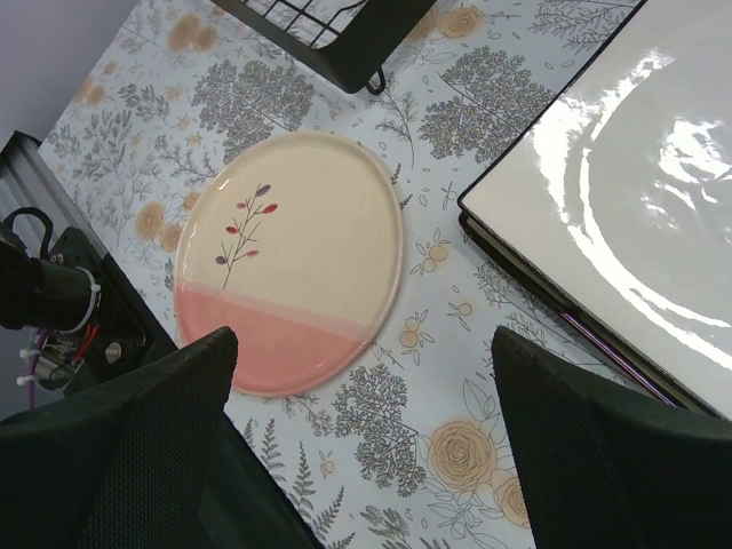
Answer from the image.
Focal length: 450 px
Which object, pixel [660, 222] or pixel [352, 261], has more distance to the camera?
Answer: Pixel [352, 261].
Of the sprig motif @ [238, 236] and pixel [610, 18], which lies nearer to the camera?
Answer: Pixel [610, 18].
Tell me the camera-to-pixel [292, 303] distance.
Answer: 0.338 m.
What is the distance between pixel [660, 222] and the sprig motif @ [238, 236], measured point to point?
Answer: 0.299 m.
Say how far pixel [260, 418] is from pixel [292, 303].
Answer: 0.088 m.
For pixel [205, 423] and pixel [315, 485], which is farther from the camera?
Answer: Pixel [315, 485].
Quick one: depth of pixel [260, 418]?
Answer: 0.333 m.
